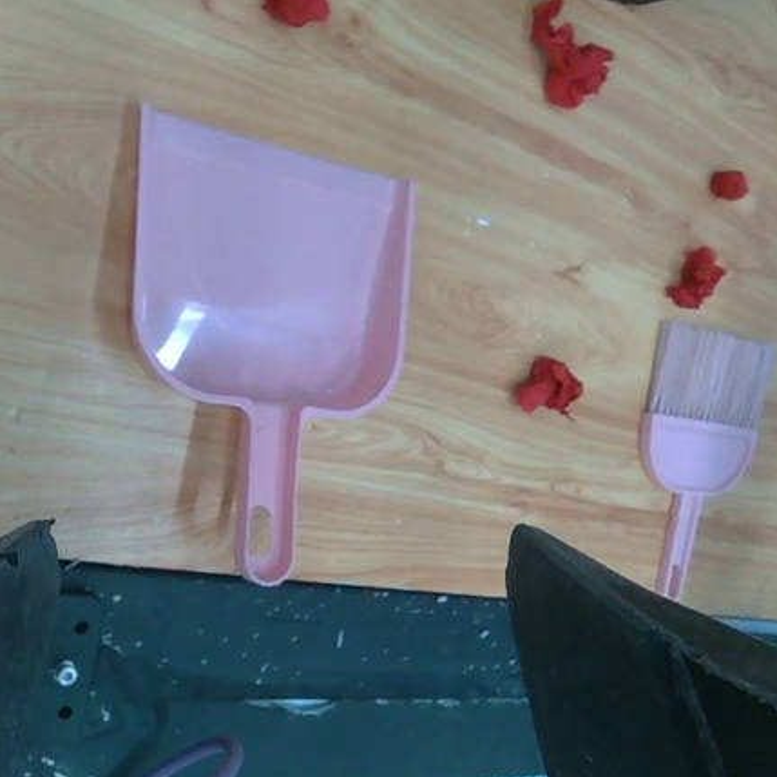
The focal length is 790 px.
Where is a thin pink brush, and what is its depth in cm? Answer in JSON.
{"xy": [712, 368], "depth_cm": 53.9}
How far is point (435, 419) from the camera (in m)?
0.441
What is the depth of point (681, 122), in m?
0.499
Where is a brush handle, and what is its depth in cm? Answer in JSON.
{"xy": [687, 504], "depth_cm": 55.7}
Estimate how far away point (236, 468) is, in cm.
38.7
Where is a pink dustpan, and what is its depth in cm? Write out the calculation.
Location: (270, 229)
Opposite edges: (254, 581), (278, 147)
Apparent span = sqrt((278 - 254)**2 + (581 - 147)**2) = 435 px
Physical span ~ 20.4 cm
Distance = focal length * physical span / apparent span = 790 * 20.4 / 435 = 37.0 cm
